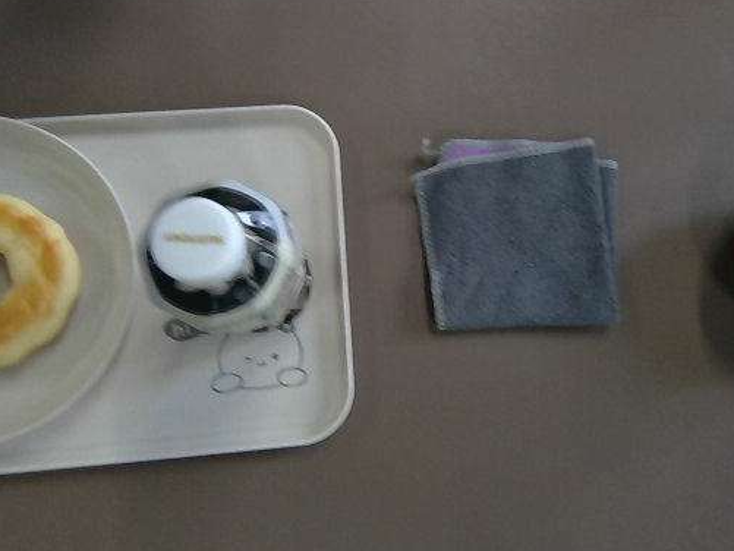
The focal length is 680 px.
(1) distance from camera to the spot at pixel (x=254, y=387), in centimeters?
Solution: 44.0
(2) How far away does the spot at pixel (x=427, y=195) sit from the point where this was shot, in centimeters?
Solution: 45.1
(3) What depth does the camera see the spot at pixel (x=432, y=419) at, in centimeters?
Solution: 44.4
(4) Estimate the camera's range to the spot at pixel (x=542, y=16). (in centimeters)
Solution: 46.9
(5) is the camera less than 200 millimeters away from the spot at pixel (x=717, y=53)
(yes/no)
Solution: No.
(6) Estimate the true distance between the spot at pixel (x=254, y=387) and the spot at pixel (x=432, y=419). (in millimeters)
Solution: 118
